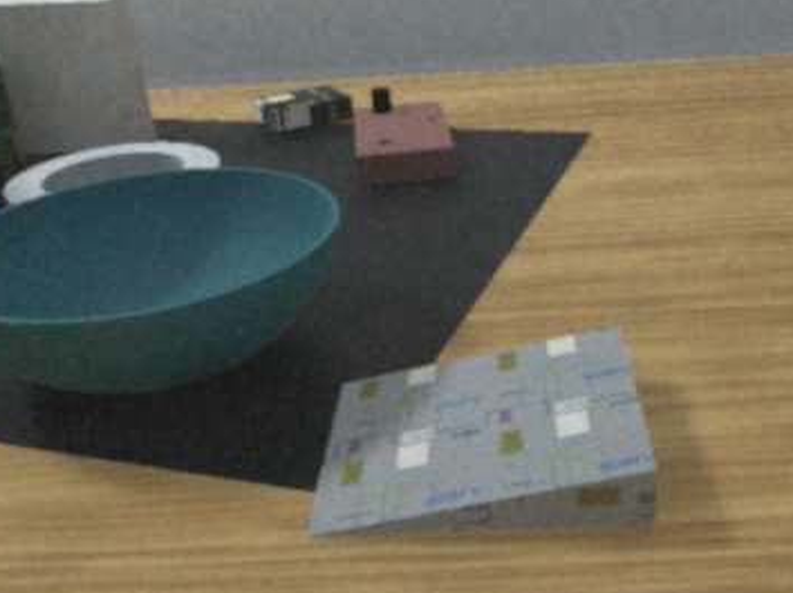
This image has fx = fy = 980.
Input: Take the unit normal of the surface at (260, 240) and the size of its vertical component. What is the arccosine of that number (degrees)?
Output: 53
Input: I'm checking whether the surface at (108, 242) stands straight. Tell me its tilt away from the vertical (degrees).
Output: 35
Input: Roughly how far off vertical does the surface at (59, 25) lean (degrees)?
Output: 0
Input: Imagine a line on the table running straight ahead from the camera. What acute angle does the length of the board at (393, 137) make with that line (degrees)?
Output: 0
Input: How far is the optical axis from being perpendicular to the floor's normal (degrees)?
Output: 25
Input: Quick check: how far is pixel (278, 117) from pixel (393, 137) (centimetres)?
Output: 12
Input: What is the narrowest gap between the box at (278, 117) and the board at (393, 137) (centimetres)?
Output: 4
